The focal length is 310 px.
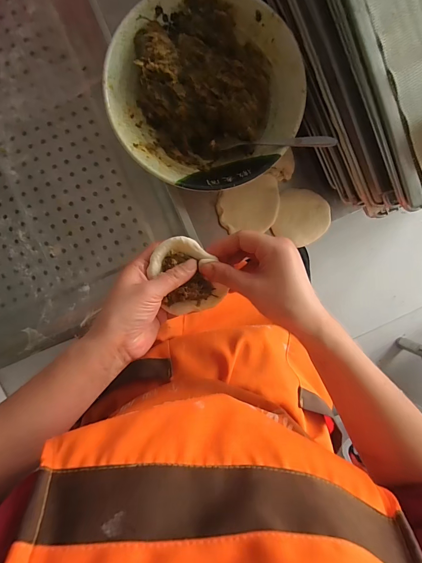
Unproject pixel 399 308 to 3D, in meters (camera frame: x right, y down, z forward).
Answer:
(0.742, 0.105, 1.227)

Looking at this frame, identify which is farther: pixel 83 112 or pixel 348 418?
pixel 83 112

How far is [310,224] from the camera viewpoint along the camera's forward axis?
426 mm

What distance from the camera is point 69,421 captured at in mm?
271

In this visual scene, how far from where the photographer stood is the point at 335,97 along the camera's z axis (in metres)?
0.337

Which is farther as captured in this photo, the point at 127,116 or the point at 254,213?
the point at 254,213

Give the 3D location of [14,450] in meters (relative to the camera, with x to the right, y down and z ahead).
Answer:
(-0.158, 0.135, 0.243)

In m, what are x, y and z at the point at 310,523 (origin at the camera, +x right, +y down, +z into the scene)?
(0.054, 0.132, 0.171)

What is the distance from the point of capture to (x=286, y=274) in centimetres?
27.0

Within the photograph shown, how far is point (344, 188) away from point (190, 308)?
256 millimetres

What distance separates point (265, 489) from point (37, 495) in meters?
0.133

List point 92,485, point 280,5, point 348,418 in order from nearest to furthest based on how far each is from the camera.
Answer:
point 92,485, point 348,418, point 280,5

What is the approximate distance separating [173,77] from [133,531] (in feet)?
1.263

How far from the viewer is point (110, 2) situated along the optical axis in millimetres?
395

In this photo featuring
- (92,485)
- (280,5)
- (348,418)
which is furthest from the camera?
(280,5)

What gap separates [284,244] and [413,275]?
119.3 cm

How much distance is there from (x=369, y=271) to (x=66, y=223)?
1.186m

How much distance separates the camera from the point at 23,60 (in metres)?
0.373

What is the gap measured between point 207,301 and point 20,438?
19.8 cm

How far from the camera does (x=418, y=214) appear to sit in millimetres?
1176

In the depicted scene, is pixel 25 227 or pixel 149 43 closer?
pixel 149 43

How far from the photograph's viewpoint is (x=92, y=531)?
0.525ft

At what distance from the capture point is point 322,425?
1.319 ft
